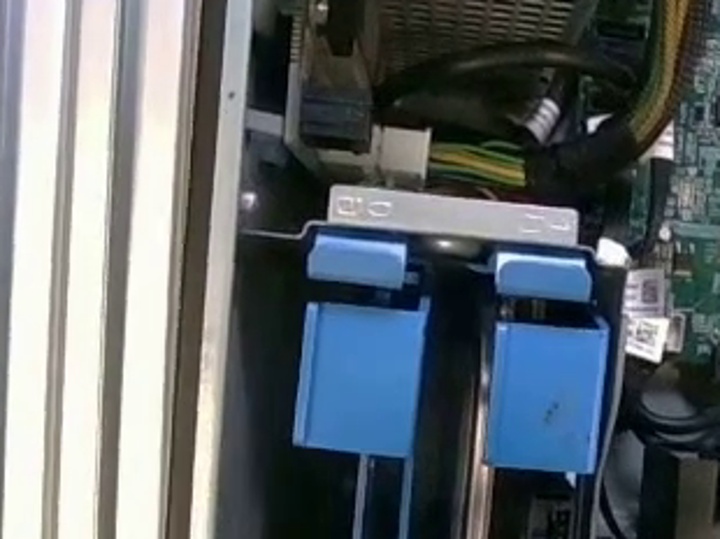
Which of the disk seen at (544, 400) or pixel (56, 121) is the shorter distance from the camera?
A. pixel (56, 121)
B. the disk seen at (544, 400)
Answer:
B.
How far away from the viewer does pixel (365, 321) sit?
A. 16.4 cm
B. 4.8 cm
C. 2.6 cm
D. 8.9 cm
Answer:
A.
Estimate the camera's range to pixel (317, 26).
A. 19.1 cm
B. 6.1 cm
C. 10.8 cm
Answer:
A.
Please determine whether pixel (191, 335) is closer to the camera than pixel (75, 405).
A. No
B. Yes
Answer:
B.
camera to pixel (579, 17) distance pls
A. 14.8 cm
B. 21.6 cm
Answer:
B.
